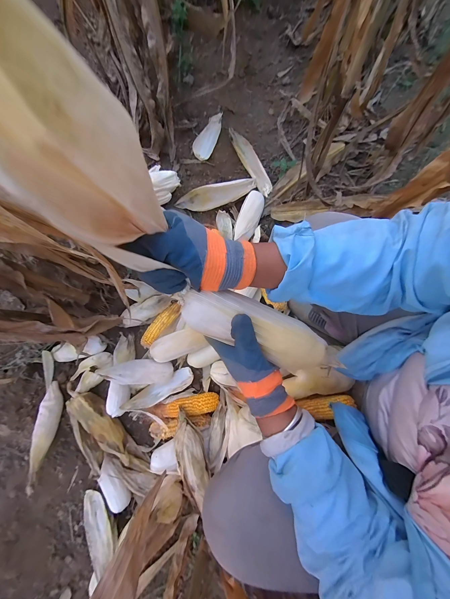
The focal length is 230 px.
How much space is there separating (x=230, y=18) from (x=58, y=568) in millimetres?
1611

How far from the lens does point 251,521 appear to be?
0.278 meters

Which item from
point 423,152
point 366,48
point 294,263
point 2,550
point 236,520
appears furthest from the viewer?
point 423,152

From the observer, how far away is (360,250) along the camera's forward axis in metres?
0.260

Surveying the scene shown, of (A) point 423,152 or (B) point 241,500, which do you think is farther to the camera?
(A) point 423,152

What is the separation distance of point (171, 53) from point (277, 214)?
0.720 meters

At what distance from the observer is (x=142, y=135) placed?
0.793 m

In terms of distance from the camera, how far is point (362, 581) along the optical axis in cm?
22.2

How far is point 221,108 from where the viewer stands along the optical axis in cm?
81.1

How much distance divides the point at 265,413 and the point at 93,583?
74.9cm

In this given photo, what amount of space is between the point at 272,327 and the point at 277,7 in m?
1.355

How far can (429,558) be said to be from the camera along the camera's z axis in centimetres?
18.7

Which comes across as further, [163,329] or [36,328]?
[163,329]

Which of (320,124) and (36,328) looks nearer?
(36,328)

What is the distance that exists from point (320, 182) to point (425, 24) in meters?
0.667

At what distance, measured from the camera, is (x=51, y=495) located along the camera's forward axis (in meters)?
0.641

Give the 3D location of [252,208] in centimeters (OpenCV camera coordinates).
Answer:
(9.2, -30.5, 77.0)

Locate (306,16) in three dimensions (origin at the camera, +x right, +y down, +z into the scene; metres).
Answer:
(0.334, -1.164, 0.950)

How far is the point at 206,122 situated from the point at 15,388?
3.433ft

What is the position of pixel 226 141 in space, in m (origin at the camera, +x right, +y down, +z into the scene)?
(0.004, -0.561, 0.818)

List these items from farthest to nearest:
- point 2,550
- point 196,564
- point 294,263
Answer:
point 2,550 → point 196,564 → point 294,263

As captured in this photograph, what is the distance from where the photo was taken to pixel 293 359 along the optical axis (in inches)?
11.65

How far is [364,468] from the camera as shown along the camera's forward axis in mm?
298
